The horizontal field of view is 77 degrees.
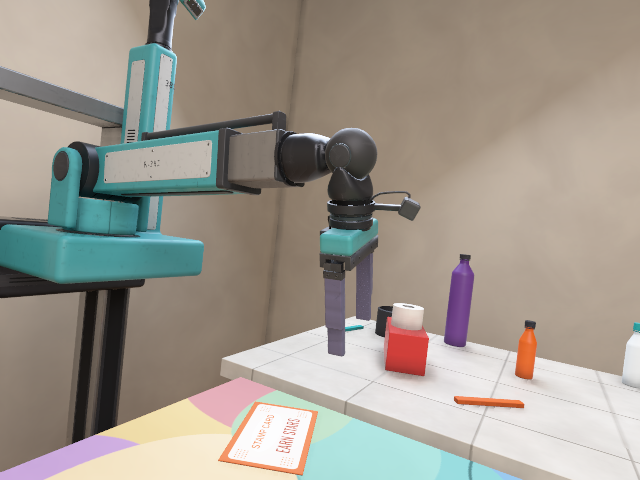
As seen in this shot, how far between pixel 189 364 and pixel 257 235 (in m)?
0.878

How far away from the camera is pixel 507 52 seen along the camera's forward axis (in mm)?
2095

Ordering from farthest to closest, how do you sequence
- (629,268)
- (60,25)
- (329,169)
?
(629,268), (60,25), (329,169)

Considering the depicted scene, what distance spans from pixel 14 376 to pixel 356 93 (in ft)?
7.299

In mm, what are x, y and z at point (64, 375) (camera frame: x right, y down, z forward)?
(-1044, 553, 1640)

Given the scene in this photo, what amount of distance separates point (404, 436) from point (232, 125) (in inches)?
23.69

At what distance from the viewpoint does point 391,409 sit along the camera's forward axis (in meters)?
0.723

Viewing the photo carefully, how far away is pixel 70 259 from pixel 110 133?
0.518m

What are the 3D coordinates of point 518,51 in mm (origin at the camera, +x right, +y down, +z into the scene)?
(1023, -972, 2069)

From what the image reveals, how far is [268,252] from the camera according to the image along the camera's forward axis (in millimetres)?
2739

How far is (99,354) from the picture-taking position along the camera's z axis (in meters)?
1.094

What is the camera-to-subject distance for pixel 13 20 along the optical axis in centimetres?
136.1

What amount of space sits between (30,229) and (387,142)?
1972 millimetres

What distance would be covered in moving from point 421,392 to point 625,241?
5.189 ft

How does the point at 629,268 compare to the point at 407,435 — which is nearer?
the point at 407,435

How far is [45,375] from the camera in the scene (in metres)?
1.576

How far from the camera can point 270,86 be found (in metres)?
2.565

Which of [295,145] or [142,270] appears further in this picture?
[142,270]

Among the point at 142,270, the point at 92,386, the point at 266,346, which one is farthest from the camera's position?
the point at 92,386

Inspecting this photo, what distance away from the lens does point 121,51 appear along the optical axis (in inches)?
66.83

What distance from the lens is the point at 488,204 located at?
211.8 cm

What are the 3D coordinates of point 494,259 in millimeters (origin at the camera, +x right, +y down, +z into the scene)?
(911, 102, 2095)

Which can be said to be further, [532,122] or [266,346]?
[532,122]
